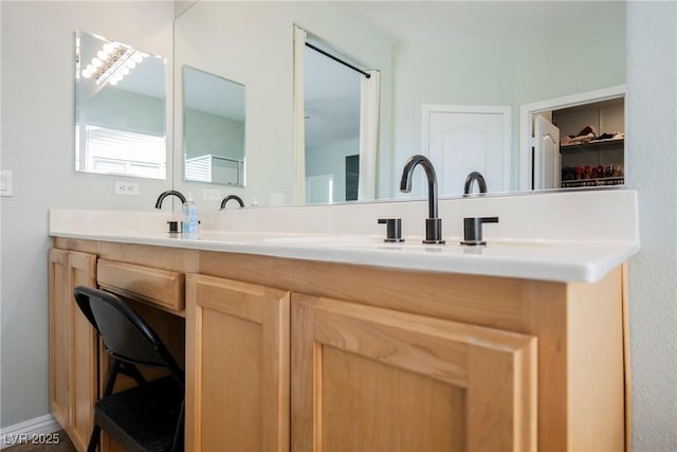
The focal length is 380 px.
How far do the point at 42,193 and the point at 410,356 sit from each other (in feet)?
6.30

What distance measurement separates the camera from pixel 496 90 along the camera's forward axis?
1.06m

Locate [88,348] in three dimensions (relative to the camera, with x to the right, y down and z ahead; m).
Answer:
(-0.90, 0.44, 1.35)

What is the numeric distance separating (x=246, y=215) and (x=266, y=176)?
215 mm

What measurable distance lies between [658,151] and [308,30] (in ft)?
4.52

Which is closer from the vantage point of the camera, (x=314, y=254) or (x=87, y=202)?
(x=314, y=254)

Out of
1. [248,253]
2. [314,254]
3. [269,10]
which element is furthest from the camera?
[269,10]

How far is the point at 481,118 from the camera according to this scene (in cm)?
108

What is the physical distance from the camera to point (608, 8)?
2.86 feet

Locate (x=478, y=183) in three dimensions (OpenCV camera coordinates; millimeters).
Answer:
(394, -119, 1061)

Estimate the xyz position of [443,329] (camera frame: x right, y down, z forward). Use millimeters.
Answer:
(143, 141, 513)

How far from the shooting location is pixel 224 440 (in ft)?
2.76

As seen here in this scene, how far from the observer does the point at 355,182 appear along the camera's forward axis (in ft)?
4.53

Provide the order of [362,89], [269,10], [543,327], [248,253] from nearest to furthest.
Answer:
1. [543,327]
2. [248,253]
3. [362,89]
4. [269,10]

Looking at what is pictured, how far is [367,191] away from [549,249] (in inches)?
30.4

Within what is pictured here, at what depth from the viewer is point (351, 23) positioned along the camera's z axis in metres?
1.46

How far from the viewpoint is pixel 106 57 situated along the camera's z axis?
6.38 ft

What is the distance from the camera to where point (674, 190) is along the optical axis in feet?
2.47

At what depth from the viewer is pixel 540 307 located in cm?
45

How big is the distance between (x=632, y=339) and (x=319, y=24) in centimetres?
153

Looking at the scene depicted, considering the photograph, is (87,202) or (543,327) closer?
(543,327)

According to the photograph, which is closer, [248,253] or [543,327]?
[543,327]

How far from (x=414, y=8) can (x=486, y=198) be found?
73 centimetres
